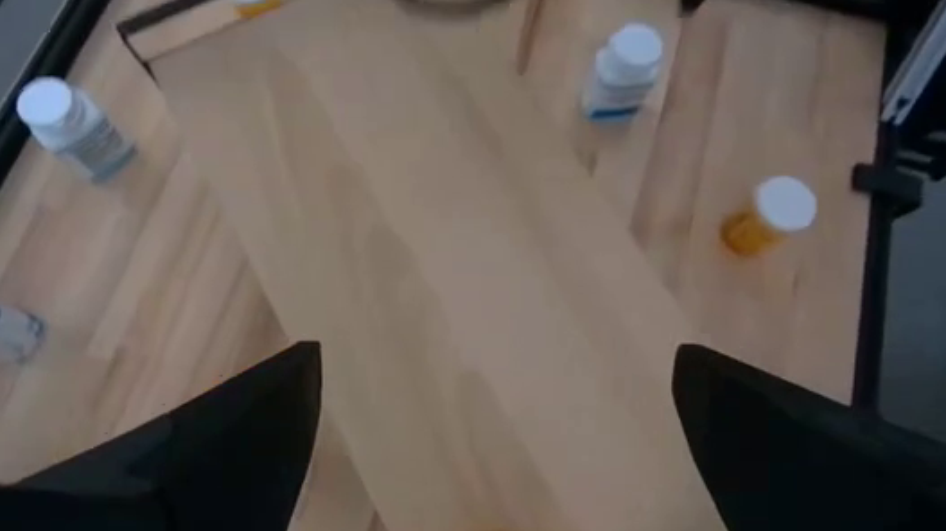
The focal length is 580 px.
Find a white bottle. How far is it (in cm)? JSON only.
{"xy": [76, 133], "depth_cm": 43.4}
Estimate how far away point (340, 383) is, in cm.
30.5
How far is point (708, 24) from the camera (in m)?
0.56
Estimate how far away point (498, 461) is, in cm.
29.7
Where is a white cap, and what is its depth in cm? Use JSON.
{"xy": [785, 198], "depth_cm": 43.3}
